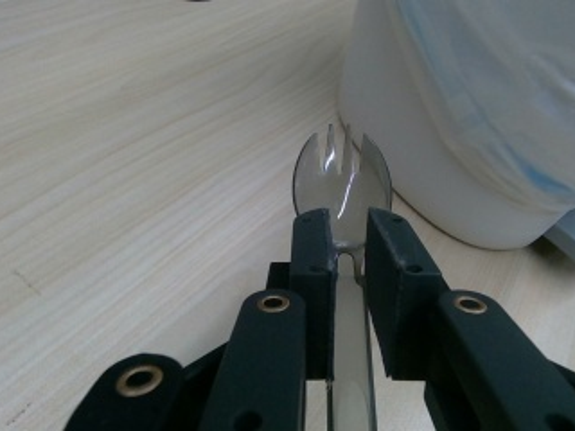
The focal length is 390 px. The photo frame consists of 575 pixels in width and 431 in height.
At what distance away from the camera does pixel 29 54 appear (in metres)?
0.288

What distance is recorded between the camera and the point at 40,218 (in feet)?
0.651

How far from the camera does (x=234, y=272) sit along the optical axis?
0.629 ft

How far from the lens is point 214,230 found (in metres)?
0.206

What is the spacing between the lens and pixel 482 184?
0.603 feet

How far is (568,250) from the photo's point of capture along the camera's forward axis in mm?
198

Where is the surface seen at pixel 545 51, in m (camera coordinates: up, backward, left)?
(0.057, -0.129, -0.090)

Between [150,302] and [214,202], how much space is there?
0.066 metres

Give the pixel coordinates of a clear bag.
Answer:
[552,81]

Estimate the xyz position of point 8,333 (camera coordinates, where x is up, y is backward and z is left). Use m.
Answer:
(-0.047, -0.162, 0.111)

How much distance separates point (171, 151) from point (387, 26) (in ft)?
0.467

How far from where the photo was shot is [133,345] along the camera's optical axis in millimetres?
164

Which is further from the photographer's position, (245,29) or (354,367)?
(245,29)

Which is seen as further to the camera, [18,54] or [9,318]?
[18,54]

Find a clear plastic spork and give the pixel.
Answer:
[344, 180]

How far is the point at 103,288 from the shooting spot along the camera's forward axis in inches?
7.03

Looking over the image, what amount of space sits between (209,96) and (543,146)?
0.215 metres

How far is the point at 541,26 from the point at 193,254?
17.2 cm

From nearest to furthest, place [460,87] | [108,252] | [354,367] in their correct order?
[354,367] < [460,87] < [108,252]
